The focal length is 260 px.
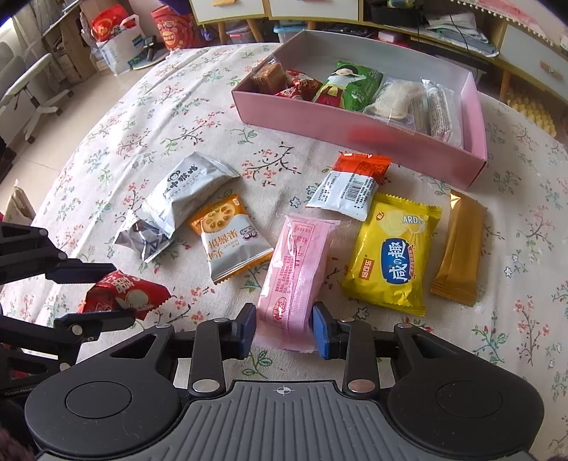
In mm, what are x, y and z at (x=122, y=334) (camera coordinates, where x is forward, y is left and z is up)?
(183, 136, -75)

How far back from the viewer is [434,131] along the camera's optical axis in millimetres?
210

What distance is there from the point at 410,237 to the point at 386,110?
4.59 inches

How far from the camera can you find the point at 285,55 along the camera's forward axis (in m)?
0.283

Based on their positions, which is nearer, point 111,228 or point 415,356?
point 415,356

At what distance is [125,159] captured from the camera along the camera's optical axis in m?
0.275

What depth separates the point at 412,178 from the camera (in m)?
0.217

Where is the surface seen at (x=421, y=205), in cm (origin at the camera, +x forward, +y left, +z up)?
(18.4, -10.5, 3.0)

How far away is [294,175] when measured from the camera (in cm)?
22.9

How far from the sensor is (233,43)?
1.022 metres

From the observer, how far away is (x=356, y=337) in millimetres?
80

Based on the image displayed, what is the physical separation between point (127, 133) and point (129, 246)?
7.69 inches

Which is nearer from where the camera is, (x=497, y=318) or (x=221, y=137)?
(x=497, y=318)

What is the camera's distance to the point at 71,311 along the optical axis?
0.197 meters

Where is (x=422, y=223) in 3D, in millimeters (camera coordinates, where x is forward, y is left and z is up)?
(175, -100, 15)

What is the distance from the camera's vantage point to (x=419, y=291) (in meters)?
0.157

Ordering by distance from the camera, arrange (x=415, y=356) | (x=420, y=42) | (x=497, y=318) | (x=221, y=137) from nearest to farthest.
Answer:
(x=415, y=356) < (x=497, y=318) < (x=221, y=137) < (x=420, y=42)

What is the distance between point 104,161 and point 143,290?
0.243 m

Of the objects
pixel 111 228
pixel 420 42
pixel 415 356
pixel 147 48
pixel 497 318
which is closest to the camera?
pixel 415 356

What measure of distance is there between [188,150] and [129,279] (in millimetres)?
166

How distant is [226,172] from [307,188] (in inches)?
2.90

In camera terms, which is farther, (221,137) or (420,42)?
(420,42)

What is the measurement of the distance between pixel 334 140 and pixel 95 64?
86.69 inches
